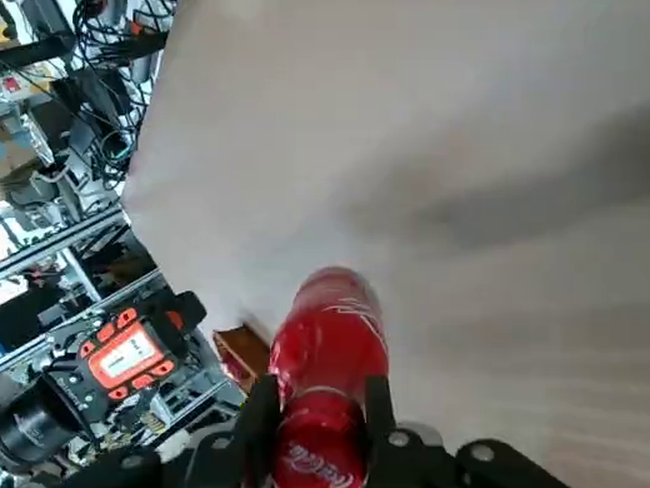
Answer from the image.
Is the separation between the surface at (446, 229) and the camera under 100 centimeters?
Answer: yes
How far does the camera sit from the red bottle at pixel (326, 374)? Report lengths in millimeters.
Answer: 169 millimeters
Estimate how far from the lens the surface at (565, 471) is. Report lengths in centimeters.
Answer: 51 centimeters
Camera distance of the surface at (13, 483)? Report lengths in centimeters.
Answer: 43 centimeters
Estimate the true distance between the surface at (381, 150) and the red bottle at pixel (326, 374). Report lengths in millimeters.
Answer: 338 millimeters
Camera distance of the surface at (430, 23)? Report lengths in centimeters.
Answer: 36 centimeters
